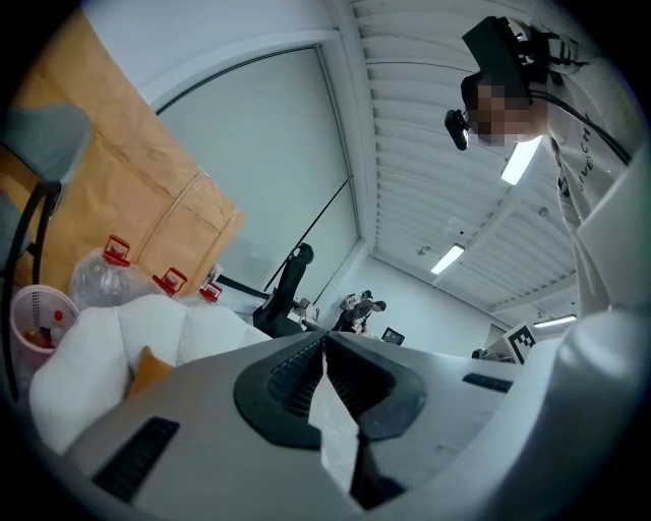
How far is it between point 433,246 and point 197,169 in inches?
143.66

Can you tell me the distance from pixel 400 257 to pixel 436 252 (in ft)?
3.880

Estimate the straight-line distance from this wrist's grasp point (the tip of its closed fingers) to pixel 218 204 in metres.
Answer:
0.950

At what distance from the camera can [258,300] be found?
5.542 feet

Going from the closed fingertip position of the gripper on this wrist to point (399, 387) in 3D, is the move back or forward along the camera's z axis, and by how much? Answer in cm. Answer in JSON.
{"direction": "back", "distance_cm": 6.6}

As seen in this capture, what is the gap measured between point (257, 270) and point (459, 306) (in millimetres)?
4734

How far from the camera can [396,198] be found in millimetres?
2439

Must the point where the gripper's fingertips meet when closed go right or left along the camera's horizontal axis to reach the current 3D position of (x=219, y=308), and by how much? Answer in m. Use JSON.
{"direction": "left", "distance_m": 0.409}

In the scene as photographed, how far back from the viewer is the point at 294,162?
1310 mm

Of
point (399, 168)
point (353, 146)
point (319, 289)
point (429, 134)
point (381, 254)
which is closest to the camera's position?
point (429, 134)

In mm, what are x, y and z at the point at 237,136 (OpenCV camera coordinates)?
(-599, -845, 810)

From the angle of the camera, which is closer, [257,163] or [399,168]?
[257,163]

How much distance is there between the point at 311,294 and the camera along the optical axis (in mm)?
2954

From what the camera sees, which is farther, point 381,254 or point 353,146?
point 381,254

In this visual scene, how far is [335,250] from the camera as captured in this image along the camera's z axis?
115.96 inches

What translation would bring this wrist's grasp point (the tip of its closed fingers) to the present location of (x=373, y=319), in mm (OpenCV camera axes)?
(1220, 1439, 3477)

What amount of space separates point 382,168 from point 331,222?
3.859ft

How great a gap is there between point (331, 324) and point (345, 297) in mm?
788

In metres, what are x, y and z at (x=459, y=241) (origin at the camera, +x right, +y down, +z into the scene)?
(2.402, -0.313, 2.218)

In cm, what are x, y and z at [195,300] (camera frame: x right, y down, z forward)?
(-66.9, 21.7, 64.9)

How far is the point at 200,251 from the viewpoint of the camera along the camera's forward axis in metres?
0.755

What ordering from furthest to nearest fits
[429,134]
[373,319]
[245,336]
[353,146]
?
1. [373,319]
2. [353,146]
3. [429,134]
4. [245,336]

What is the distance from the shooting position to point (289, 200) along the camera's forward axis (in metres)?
1.488

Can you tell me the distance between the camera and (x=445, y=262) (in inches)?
92.92

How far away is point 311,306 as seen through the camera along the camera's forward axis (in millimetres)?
2885

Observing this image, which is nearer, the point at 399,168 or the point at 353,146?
the point at 353,146

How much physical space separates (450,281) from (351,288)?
2.613m
